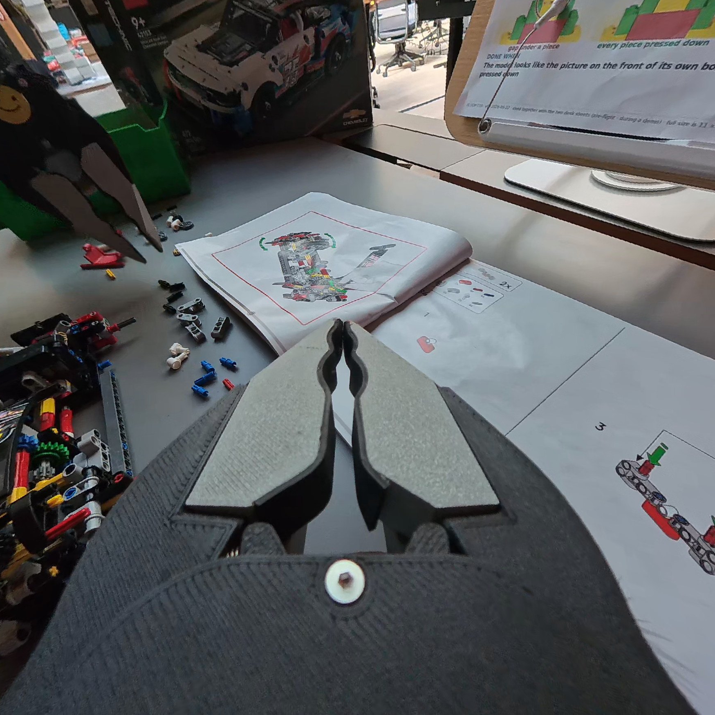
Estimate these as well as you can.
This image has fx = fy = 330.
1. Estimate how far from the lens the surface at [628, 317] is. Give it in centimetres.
23.3
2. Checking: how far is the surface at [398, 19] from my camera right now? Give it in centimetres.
398.2
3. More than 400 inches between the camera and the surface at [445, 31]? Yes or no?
no
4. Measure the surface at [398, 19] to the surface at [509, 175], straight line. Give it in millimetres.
5299
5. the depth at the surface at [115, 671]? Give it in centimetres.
4.0
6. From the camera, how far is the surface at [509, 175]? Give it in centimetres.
39.7
